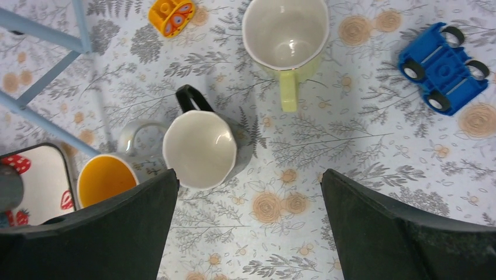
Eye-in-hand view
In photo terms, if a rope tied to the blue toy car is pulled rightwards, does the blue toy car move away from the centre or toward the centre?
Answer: Away from the centre.
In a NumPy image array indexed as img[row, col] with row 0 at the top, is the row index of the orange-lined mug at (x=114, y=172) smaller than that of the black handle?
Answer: No.
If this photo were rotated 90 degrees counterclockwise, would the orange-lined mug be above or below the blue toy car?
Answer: Below.
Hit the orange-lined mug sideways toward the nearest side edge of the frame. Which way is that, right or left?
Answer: Left.
